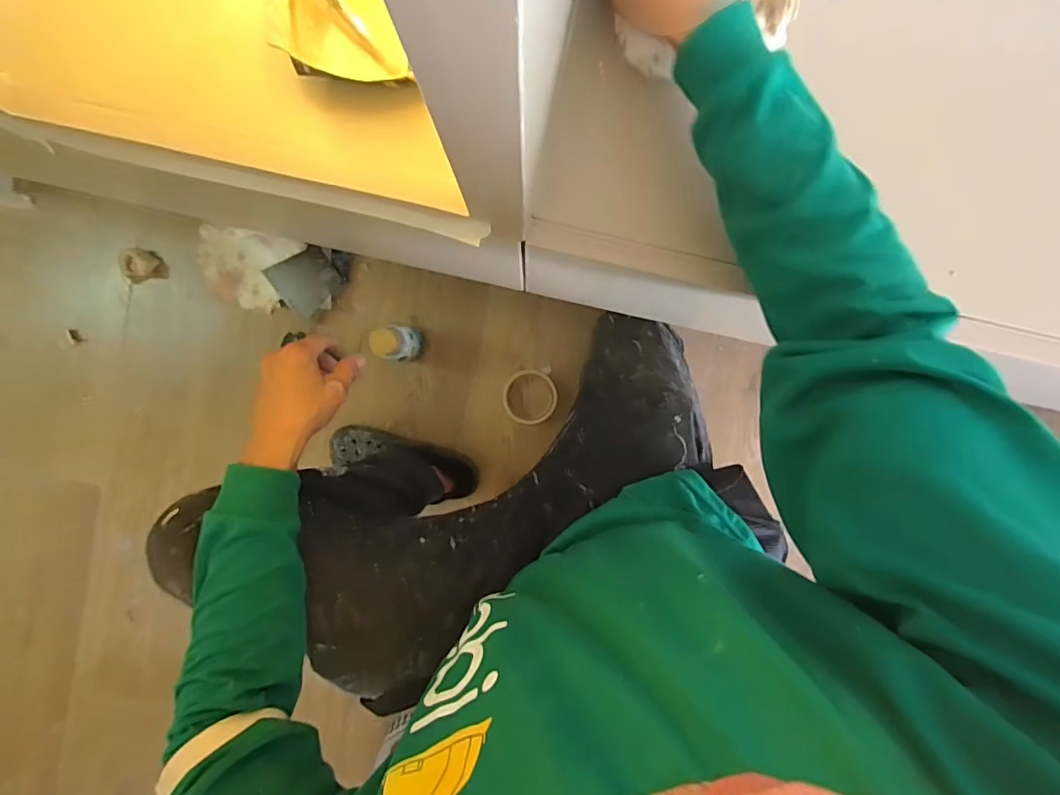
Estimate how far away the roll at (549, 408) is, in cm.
89.1
